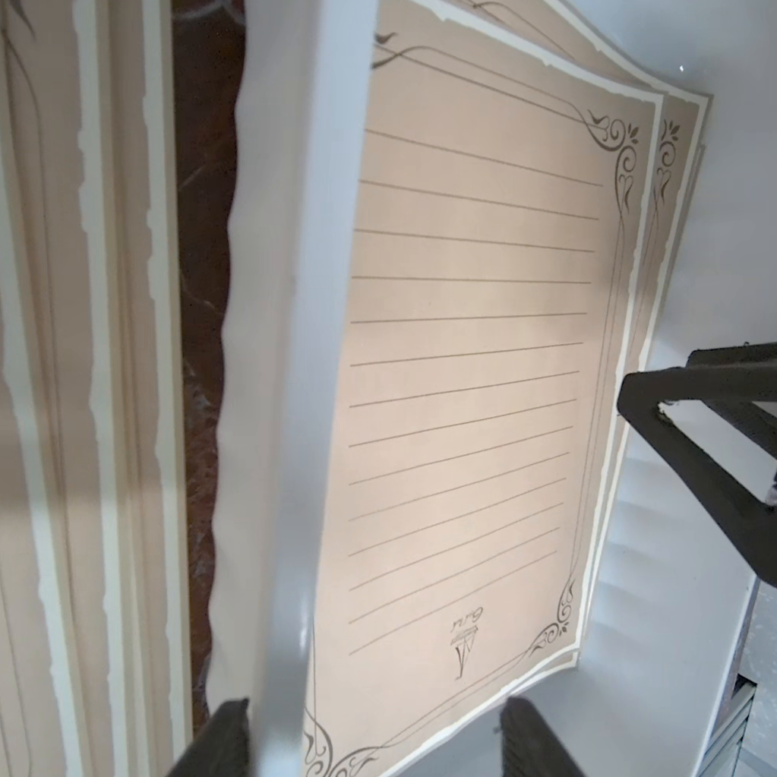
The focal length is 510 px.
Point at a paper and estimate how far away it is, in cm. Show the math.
Pixel: (503, 209)
Edge pixels: (449, 727), (522, 39)
Span in the image = sqrt((522 - 449)**2 + (727 - 39)**2) = 692 px
Actual span ~ 25.4 cm
Depth = focal length * actual span / span in the image = 510 * 25.4 / 692 = 18.7 cm
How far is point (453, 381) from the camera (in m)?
0.183
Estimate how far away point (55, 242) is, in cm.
10.4
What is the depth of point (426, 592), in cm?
20.1
